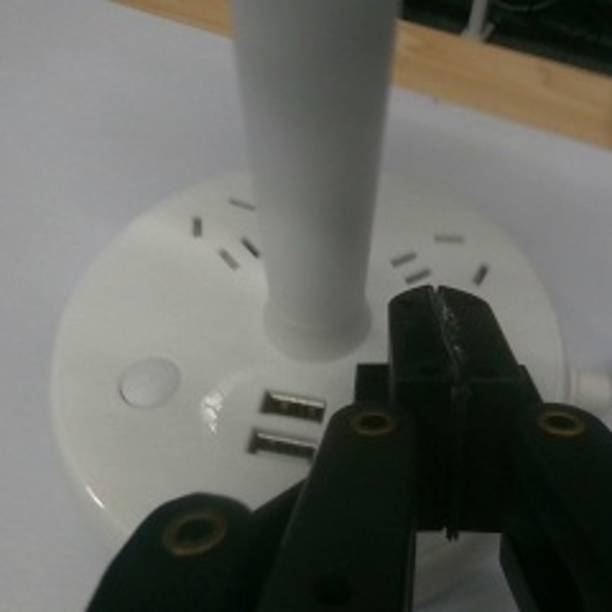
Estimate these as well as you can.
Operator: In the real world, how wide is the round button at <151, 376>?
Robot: Approximately 0.012 meters
